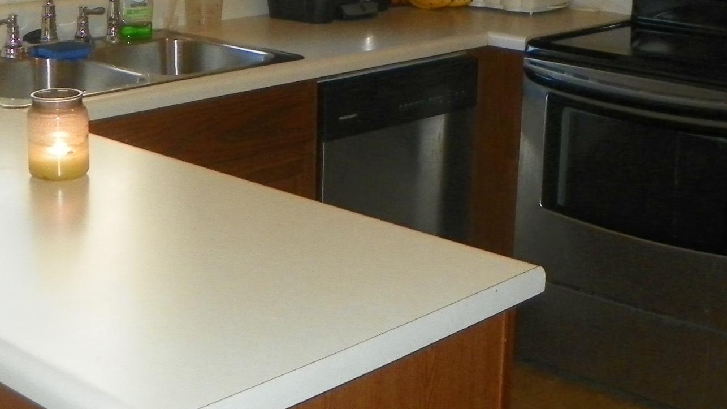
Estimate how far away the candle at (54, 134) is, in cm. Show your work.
Edges: (58, 88), (58, 180)
Physical size: about 15.0 cm
Size in the image = 180 - 88 = 92 px
Focal length: about 1270 px
Depth = focal length * physical size / size in the image = 1270 * 15.0 / 92 = 207.1 cm
